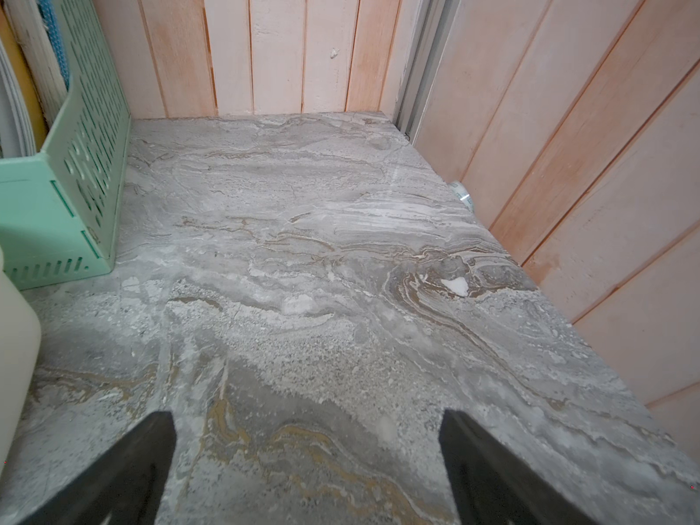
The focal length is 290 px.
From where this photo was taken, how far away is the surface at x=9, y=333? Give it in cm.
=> Roughly 12.7 centimeters.
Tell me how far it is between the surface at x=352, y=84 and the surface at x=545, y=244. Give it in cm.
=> Roughly 31.9 centimeters.
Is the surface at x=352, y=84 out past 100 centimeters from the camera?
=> Nope.
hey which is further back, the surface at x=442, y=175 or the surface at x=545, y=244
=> The surface at x=442, y=175.
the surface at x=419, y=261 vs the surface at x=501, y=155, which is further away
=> The surface at x=501, y=155.
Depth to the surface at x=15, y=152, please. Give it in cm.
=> Roughly 15.3 centimeters.
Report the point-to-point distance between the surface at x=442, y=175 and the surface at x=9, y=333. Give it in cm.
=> Roughly 45.4 centimeters.
